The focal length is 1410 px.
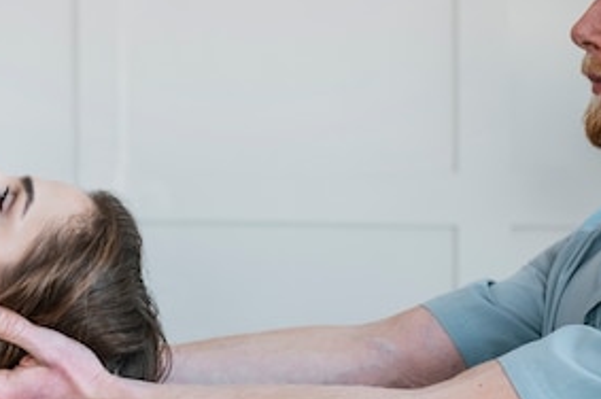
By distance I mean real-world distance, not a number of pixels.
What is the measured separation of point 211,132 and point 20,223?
169 cm

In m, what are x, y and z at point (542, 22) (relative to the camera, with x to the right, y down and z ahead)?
(0.50, -0.37, 2.97)

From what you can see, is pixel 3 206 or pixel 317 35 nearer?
pixel 3 206

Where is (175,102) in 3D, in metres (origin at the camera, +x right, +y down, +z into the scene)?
(-0.29, -0.22, 3.23)

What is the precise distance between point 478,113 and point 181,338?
2.82ft

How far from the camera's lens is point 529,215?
9.88 feet

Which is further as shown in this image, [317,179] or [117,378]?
[317,179]

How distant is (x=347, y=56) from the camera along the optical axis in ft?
10.2

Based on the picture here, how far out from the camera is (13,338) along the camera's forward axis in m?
1.37

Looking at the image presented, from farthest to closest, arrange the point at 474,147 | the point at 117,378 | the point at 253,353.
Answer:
the point at 474,147 → the point at 253,353 → the point at 117,378

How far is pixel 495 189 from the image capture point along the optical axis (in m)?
3.02

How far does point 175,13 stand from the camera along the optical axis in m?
3.22

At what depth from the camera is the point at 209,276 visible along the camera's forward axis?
323 centimetres

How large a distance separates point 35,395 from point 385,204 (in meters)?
1.80

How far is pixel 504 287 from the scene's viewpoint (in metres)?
1.81

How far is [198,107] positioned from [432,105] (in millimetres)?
535

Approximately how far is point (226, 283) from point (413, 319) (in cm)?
147

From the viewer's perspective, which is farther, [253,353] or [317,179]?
[317,179]

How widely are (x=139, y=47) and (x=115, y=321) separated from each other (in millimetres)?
1819

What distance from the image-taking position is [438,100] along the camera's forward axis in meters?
3.06

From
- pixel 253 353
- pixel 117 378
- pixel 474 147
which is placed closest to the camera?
pixel 117 378

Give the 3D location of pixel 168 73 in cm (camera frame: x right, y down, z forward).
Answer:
(-30, -29, 323)

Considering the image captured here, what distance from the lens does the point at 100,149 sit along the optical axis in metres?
3.28
